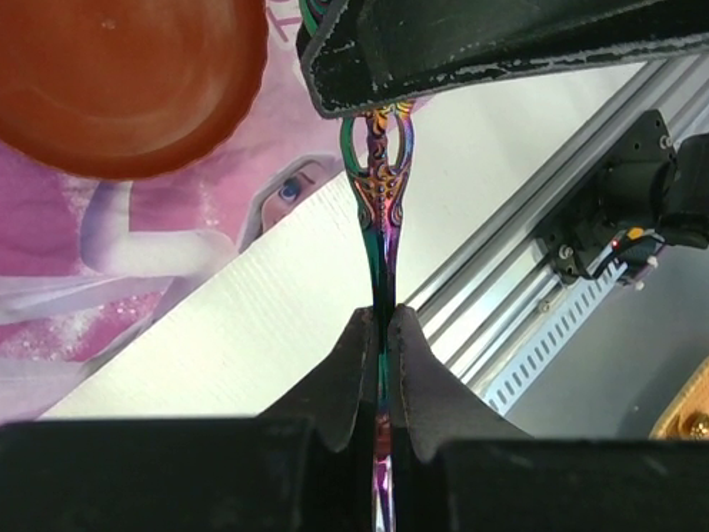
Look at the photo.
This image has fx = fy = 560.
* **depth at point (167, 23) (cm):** 32.3
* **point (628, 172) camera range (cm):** 48.4
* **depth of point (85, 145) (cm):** 31.2
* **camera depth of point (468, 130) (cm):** 44.5
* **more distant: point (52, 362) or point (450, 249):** point (450, 249)
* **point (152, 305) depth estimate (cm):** 34.1
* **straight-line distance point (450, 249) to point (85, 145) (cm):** 27.4
